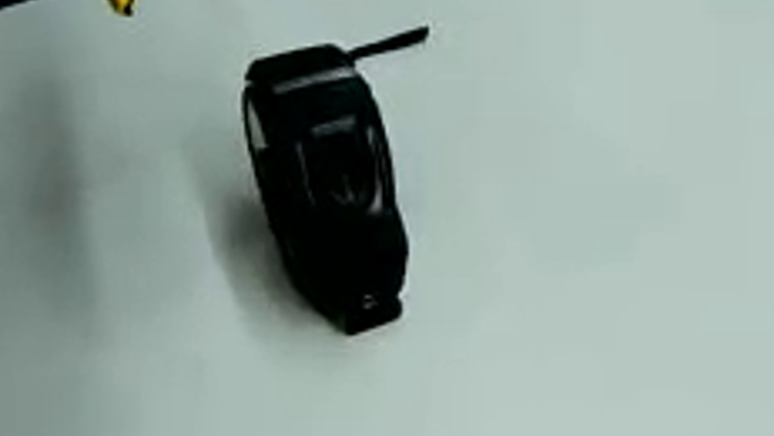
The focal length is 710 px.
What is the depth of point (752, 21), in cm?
51.2
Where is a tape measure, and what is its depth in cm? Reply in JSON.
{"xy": [326, 176], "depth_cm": 24.7}
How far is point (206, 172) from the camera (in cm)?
34.7
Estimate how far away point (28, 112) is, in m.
0.395
